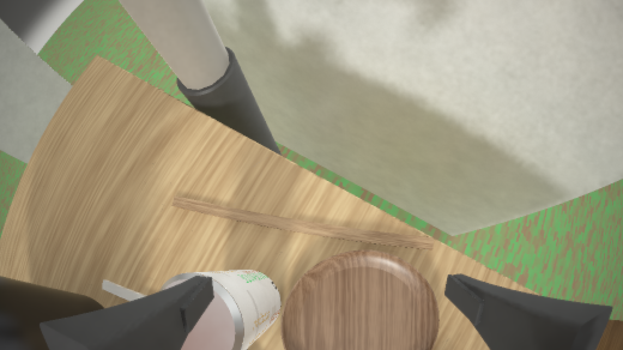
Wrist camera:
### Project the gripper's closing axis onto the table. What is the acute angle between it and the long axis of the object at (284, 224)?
9°

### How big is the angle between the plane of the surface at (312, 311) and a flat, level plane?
0°

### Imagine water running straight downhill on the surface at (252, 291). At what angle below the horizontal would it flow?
90°

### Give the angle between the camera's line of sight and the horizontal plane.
71°

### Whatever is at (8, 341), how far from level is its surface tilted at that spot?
87°

